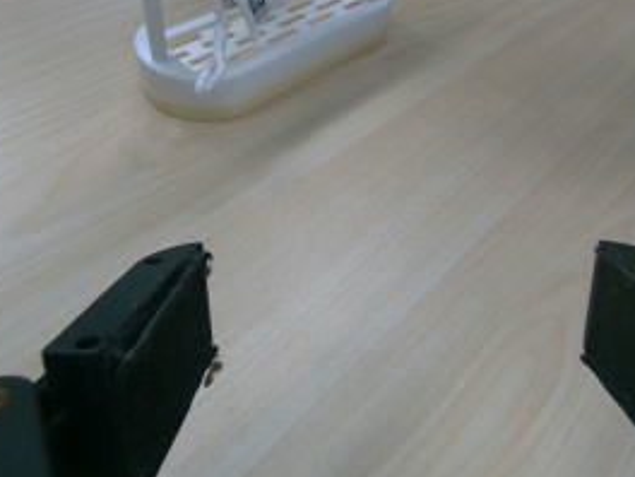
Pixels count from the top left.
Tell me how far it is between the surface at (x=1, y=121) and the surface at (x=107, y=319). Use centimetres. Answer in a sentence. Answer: The segment joining the surface at (x=1, y=121) and the surface at (x=107, y=319) has a length of 22.1 centimetres.
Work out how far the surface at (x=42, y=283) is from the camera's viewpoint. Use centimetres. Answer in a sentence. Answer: The depth at the surface at (x=42, y=283) is 20.0 centimetres.
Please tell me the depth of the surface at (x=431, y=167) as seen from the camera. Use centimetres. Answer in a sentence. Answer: From where the picture was taken, the surface at (x=431, y=167) is about 25.8 centimetres away.
